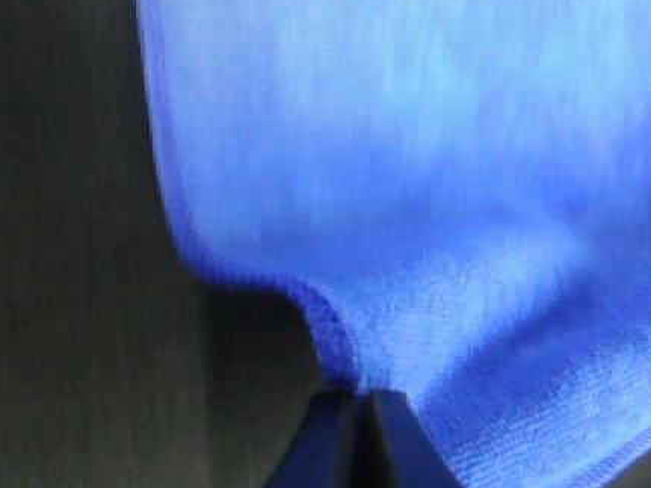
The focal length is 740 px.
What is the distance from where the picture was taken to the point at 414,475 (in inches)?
3.51

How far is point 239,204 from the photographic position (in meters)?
0.18

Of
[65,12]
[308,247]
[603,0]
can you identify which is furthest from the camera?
[603,0]

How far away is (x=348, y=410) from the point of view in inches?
4.25

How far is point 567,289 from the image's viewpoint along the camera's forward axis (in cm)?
21.9

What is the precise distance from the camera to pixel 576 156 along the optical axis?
23.3cm

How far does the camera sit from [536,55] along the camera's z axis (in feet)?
0.71

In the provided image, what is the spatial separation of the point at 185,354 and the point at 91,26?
7.5cm

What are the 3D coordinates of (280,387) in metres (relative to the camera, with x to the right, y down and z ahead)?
(-0.012, 0.037, 0.192)

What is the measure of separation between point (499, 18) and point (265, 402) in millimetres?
123

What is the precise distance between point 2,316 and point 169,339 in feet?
0.12

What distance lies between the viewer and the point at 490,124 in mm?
213

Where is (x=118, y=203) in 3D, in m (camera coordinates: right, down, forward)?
(-0.045, -0.009, 0.163)

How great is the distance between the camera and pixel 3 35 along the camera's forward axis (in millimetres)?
147

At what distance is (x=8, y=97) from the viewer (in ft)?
0.49

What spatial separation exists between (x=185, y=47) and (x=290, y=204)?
0.145ft

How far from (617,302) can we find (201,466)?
12.9cm

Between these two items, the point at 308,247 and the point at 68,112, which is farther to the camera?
the point at 308,247

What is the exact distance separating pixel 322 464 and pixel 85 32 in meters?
0.10

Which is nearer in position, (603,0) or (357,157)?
(357,157)

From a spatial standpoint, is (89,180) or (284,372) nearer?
(89,180)

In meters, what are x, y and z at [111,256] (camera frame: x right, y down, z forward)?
(-0.047, 0.003, 0.164)

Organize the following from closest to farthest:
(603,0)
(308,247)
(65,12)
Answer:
1. (65,12)
2. (308,247)
3. (603,0)
